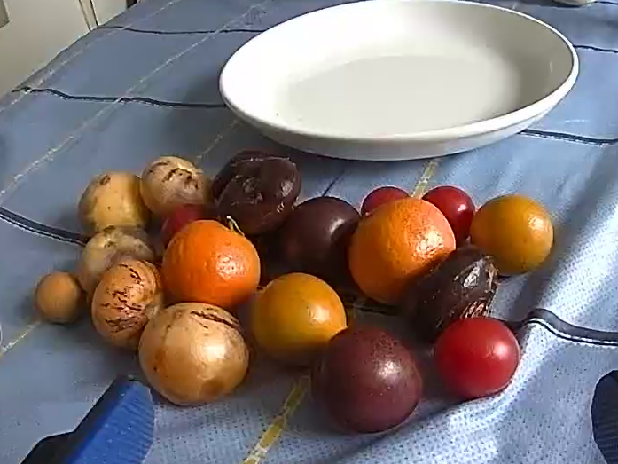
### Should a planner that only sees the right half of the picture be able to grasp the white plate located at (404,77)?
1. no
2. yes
2

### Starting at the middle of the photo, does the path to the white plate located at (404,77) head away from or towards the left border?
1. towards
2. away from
2

